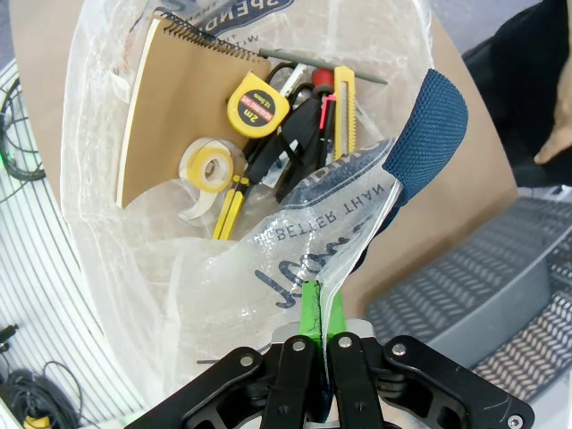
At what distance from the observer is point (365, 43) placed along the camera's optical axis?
0.30 meters

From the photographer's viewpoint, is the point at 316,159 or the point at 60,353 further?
the point at 60,353

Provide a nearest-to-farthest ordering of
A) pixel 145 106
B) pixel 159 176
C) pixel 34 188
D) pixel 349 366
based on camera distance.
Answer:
pixel 349 366, pixel 145 106, pixel 159 176, pixel 34 188

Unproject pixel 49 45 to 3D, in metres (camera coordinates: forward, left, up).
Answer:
(0.344, 0.361, 0.268)

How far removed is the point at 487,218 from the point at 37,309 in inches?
33.26

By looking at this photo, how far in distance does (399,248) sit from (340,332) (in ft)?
1.02

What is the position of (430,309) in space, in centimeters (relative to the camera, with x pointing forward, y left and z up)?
(29.9, -14.6, -9.0)

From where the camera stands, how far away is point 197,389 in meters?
0.08

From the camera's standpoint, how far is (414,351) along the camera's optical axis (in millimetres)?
91

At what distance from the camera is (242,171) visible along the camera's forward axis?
13.34 inches

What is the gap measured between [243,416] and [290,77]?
0.33m

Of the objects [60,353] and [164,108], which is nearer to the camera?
[164,108]

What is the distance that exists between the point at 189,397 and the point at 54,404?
2.610ft

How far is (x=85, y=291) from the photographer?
0.53 metres

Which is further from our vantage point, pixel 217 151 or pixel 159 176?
pixel 217 151

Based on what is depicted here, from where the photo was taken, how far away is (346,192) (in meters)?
0.21

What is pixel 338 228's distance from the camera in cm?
20.1

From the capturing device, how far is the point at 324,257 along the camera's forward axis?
0.636ft

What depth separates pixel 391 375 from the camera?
3.54 inches

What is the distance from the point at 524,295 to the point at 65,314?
835mm

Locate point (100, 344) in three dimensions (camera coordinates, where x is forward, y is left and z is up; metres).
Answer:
(0.540, 0.372, -0.247)

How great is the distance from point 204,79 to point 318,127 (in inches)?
5.09

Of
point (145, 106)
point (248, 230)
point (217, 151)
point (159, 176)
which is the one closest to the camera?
point (145, 106)
